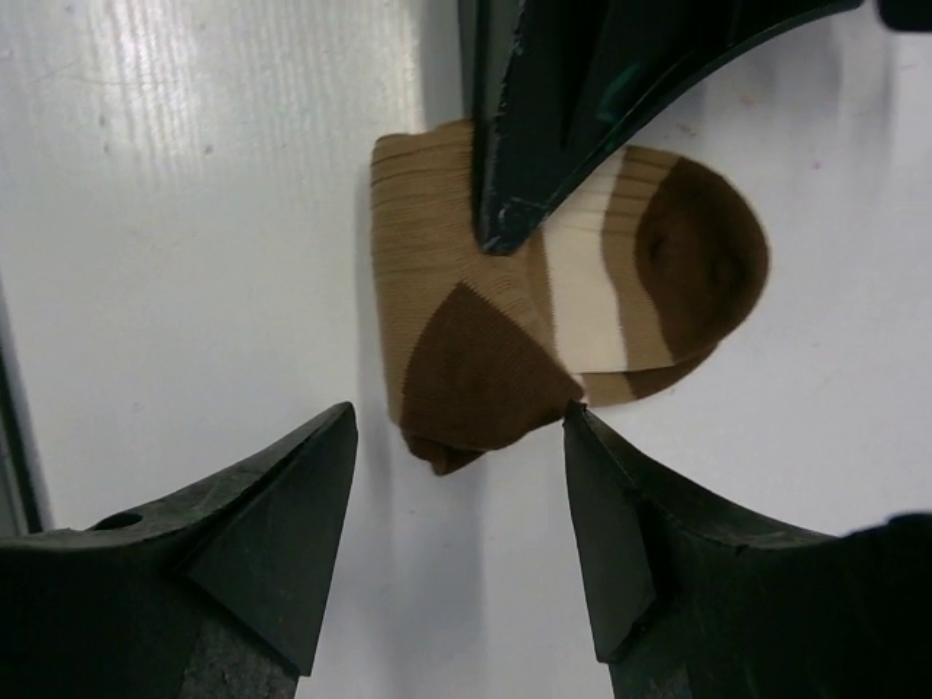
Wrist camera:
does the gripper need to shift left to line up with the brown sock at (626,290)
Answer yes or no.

no

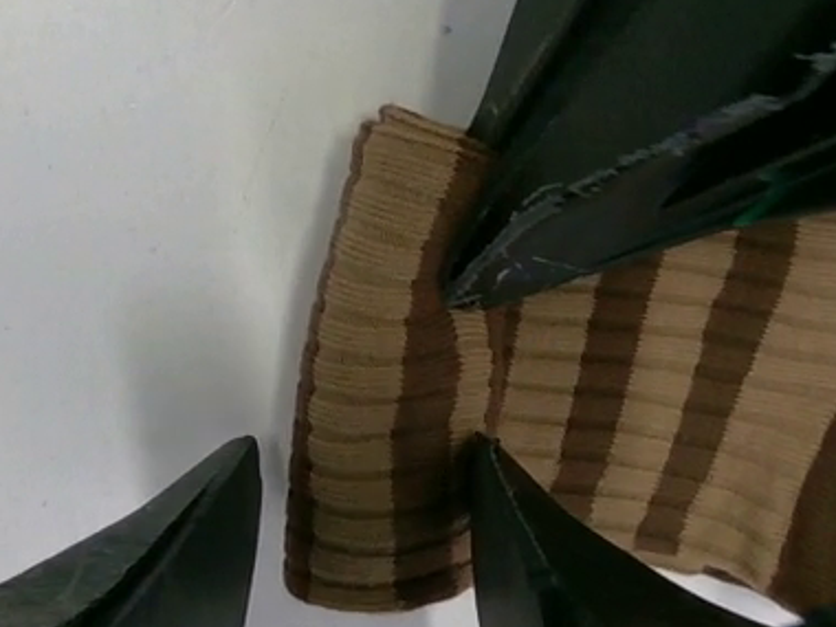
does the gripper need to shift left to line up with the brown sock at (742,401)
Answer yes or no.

no

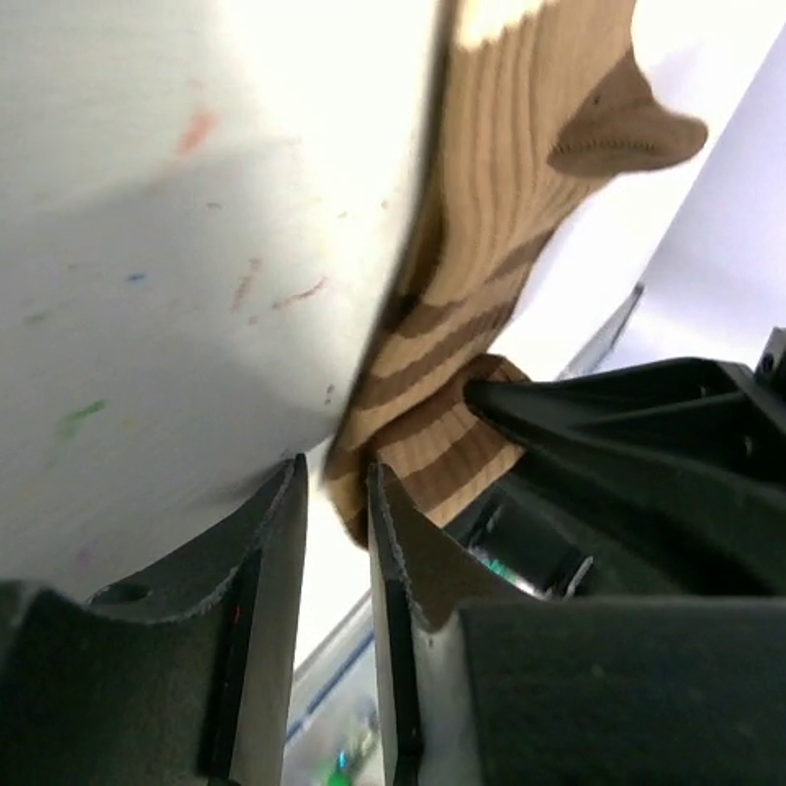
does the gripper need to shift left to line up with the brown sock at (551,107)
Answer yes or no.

no

